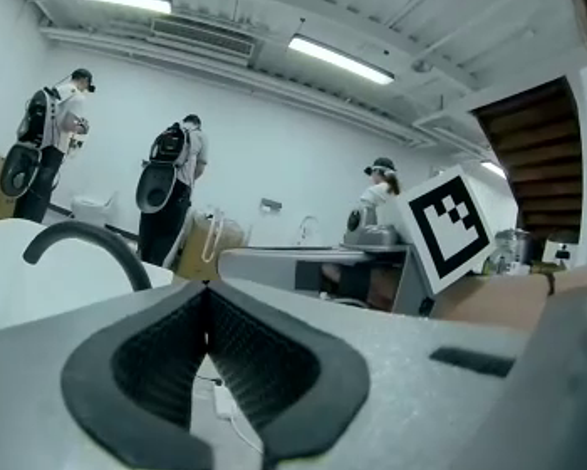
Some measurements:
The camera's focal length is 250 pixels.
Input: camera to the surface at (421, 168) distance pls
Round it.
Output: About 4.5 m
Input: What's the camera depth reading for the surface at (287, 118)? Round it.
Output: About 3.5 m
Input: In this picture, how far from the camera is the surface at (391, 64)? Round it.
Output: About 2.7 m
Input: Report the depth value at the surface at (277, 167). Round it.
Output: About 3.6 m
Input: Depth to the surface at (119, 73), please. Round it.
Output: About 2.5 m
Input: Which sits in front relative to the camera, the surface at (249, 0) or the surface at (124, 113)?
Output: The surface at (249, 0)
